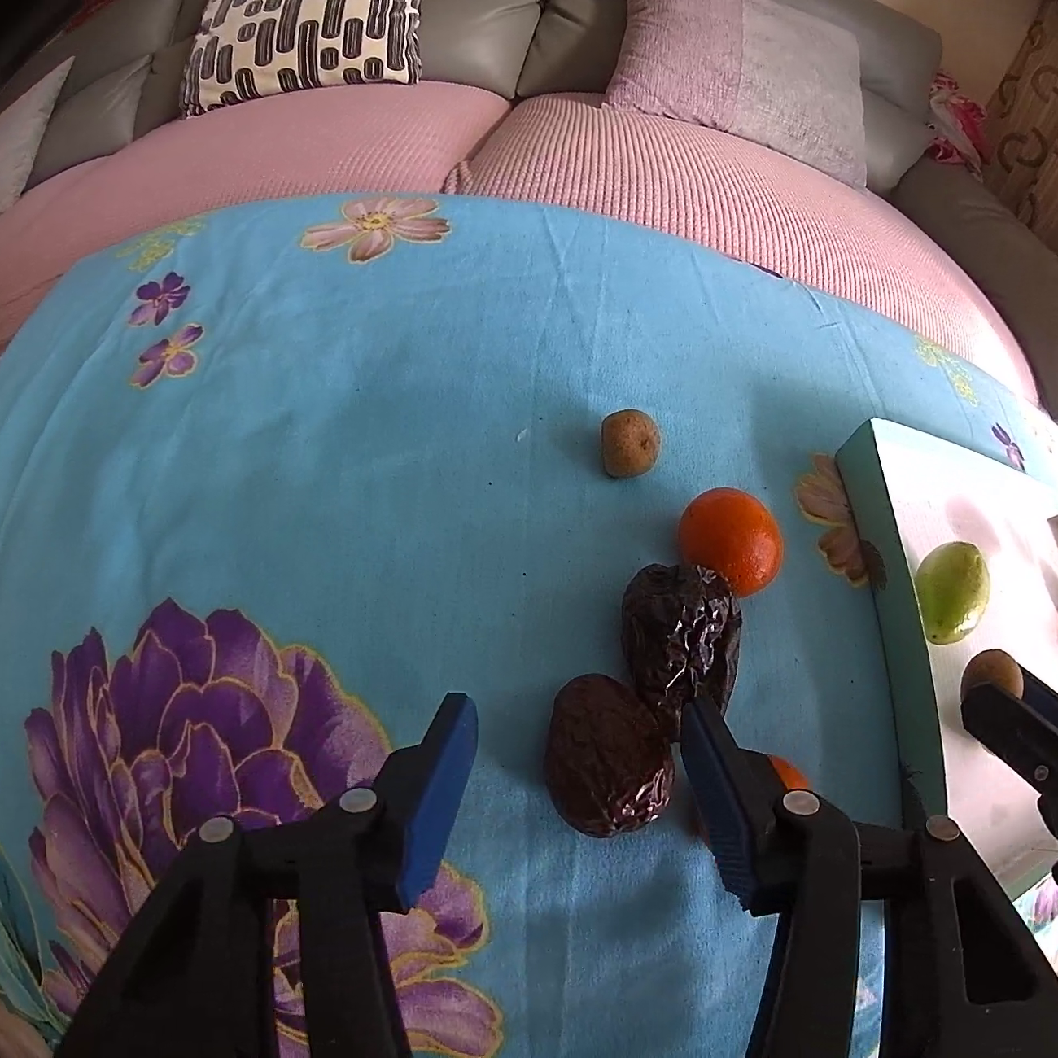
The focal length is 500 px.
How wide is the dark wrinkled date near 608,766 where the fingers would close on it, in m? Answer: 0.034 meters wide.
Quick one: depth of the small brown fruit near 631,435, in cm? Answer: Roughly 17.7 centimeters from the viewpoint.
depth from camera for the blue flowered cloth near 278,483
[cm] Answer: Maybe 15.8 centimeters.
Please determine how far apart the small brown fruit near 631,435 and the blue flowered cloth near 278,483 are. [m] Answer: approx 0.132 meters
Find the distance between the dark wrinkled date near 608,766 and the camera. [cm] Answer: Estimated at 12.2 centimeters.
